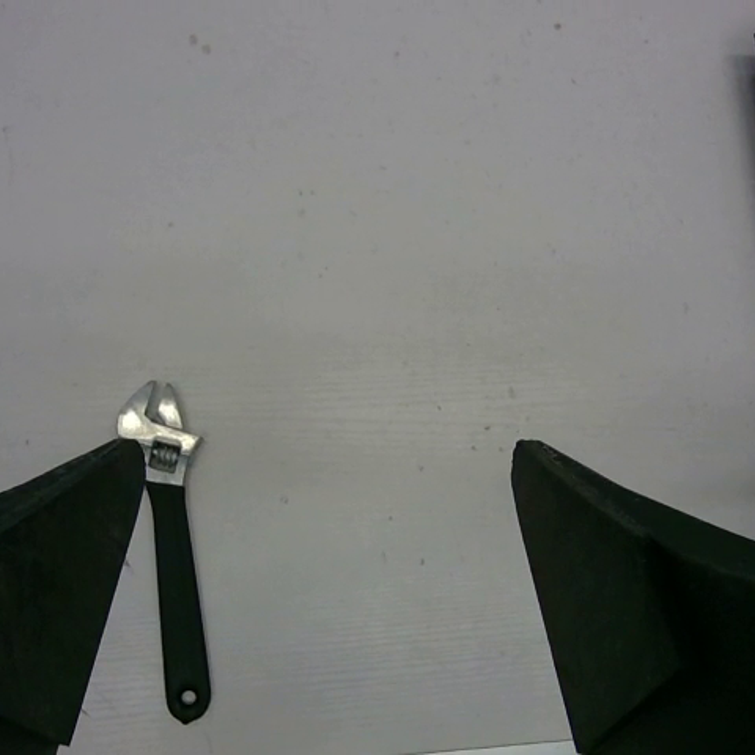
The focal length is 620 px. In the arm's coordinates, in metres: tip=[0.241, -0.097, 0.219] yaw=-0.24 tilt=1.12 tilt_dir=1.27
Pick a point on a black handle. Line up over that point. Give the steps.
Black handle: pixel (183, 637)
Spot straight below the gripper: (297, 499)
Offset right in the picture ≈ -0.063 m
Offset up in the picture ≈ -0.076 m
Picture right, in the arm's axes = (cos(yaw), sin(yaw)) = (cos(-0.24), sin(-0.24)) = (0.971, -0.238)
Picture up, in the arm's axes = (-sin(yaw), cos(yaw)) = (0.238, 0.971)
Move = offset right × picture right + offset up × picture up = -0.063 × (0.971, -0.238) + (-0.076) × (0.238, 0.971) = (-0.079, -0.059) m
Target = tip + move = (0.241, -0.097) + (-0.079, -0.059) = (0.162, -0.156) m
Length of the move = √((-0.079)² + (-0.059)²) = 0.099 m
Lined up to begin with (within 0.02 m)? 0.099 ≥ 0.02, so no
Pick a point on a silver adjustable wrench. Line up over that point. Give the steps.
Silver adjustable wrench: pixel (148, 417)
Spot straight below the gripper: (297, 499)
Offset right in the picture ≈ -0.088 m
Offset up in the picture ≈ 0.047 m
Picture right, in the arm's axes = (cos(yaw), sin(yaw)) = (cos(-0.24), sin(-0.24)) = (0.971, -0.238)
Picture up, in the arm's axes = (-sin(yaw), cos(yaw)) = (0.238, 0.971)
Move = offset right × picture right + offset up × picture up = -0.088 × (0.971, -0.238) + 0.047 × (0.238, 0.971) = (-0.074, 0.067) m
Target = tip + move = (0.241, -0.097) + (-0.074, 0.067) = (0.167, -0.030) m
Length of the move = √((-0.074)² + 0.067²) = 0.100 m
Lined up to begin with (within 0.02 m)? 0.100 ≥ 0.02, so no
